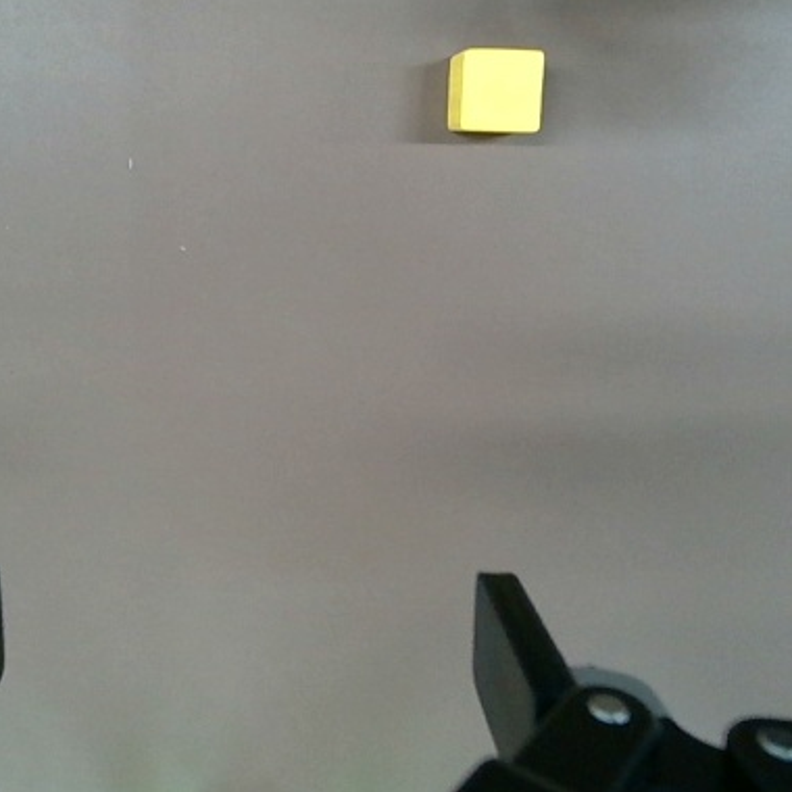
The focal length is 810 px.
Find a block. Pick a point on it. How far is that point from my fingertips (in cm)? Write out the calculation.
Where the fingertips would meet: pixel (246, 593), depth ≈ 16.4 cm
Block: pixel (497, 88), depth ≈ 49.4 cm
Ahead = object depth - fingertip depth = 49.4 - 16.4 = 33.0 cm
Right of the fingertips ≈ 13.2 cm
Down from the fingertips ≈ -18.9 cm
Distance = √(ahead² + right² + down²) = √(33.0² + 13.2² + (-18.9)²) = 40.3 cm
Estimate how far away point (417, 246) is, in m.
0.563
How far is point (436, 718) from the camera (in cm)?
63.3
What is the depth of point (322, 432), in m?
0.589
